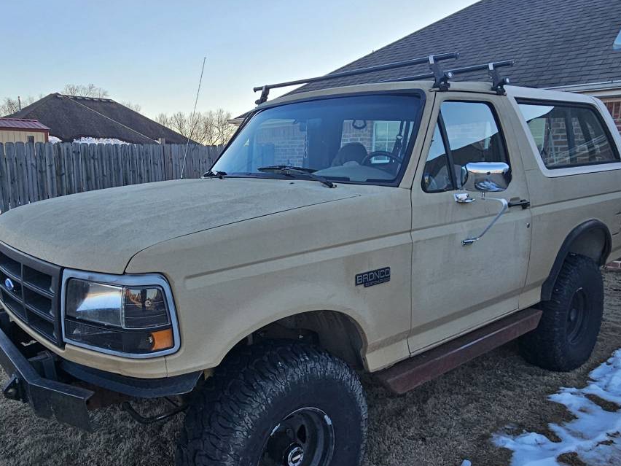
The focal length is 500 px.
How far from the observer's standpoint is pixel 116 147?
1025cm

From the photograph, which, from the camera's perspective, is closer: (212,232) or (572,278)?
(212,232)

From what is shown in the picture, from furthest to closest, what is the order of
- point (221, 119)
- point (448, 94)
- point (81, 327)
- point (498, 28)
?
point (221, 119) → point (498, 28) → point (448, 94) → point (81, 327)

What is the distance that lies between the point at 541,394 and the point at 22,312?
11.7 feet

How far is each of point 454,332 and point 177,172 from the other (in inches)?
365

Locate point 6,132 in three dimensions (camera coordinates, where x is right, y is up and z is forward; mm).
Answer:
(-15391, 5080, 24739)

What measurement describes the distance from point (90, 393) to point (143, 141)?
128ft

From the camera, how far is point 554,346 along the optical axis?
3991mm

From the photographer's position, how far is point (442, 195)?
9.31 feet

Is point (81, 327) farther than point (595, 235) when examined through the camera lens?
No

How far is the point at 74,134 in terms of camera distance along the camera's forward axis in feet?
113

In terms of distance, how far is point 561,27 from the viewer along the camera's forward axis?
9.94 metres

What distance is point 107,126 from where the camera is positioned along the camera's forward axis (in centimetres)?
3760

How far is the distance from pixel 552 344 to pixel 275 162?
8.50 feet

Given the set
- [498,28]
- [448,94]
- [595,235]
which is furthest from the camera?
[498,28]

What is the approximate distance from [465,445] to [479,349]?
1.97ft

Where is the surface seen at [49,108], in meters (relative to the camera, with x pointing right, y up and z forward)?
(-18.93, 9.03, 35.79)

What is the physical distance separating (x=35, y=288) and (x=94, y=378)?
48 cm

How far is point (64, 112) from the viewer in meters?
36.0

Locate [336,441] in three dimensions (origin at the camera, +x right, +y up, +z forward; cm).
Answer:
(12, -100, 237)

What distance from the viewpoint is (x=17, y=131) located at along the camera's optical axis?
2502 cm

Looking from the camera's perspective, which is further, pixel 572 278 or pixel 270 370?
pixel 572 278

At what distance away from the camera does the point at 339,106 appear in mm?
3226
